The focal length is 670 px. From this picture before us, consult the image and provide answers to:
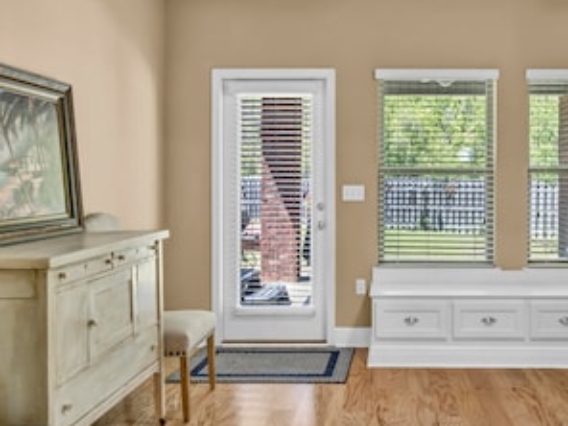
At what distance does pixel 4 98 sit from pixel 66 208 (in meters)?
0.68

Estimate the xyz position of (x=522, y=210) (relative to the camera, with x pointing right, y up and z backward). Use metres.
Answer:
(1.75, 0.02, -4.72)

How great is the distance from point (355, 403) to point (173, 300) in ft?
6.33

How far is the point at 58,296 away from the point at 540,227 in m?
3.48

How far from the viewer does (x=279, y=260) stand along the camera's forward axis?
16.6 ft

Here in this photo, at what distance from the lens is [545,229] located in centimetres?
472

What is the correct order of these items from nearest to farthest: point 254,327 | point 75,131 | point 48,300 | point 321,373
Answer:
point 48,300, point 75,131, point 321,373, point 254,327

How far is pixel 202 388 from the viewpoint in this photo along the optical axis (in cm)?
416

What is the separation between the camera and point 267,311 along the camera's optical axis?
5.09 m

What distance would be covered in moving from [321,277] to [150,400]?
1.54 meters

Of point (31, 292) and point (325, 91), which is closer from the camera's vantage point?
point (31, 292)

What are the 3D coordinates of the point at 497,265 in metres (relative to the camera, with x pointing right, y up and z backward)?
(1.57, -0.39, -4.77)

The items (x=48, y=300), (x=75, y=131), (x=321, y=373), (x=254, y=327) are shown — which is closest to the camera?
(x=48, y=300)

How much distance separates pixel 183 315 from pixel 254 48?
212cm

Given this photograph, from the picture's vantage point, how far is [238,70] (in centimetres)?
498

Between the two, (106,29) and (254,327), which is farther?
(254,327)

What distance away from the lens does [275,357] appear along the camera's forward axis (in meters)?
4.73

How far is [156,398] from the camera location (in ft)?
11.7

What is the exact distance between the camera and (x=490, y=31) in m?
4.67

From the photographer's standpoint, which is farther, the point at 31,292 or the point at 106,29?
the point at 106,29

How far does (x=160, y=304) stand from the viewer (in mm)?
3553

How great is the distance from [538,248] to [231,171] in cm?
234

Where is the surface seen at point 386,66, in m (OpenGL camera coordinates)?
(0.76, 1.08, -4.81)
